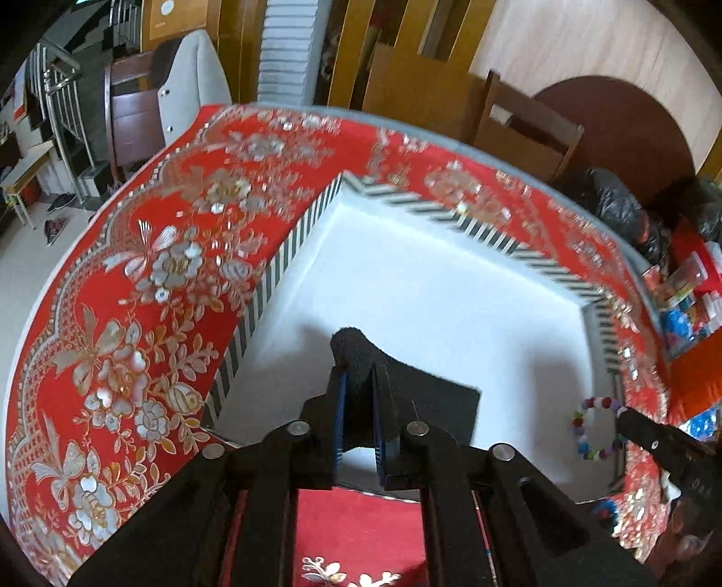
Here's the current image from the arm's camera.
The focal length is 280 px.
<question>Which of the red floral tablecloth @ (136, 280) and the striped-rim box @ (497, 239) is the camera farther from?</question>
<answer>The striped-rim box</answer>
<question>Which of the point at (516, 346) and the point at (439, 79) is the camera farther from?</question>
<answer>The point at (439, 79)</answer>
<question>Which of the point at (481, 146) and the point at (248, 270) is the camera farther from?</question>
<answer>The point at (481, 146)</answer>
